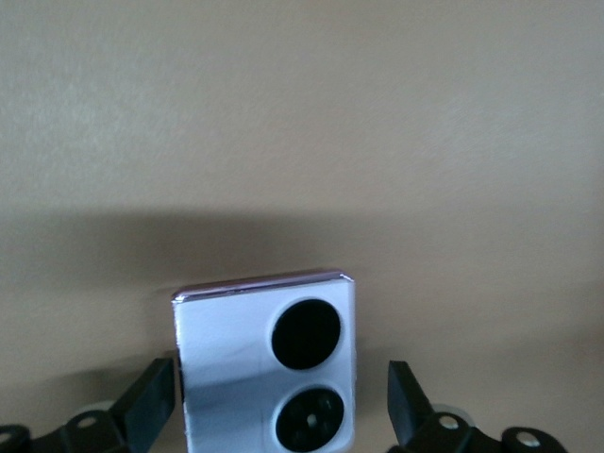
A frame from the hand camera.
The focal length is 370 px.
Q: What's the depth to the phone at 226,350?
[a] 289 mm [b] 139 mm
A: [b]
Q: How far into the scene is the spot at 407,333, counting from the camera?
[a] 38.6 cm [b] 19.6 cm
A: [b]
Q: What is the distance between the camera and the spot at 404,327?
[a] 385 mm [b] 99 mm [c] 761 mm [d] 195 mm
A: [d]
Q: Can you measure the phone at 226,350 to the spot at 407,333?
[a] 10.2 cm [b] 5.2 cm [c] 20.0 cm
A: [a]
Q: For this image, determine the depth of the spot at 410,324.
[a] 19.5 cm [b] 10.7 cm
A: [a]
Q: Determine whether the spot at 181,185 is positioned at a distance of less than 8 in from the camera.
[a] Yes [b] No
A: [a]
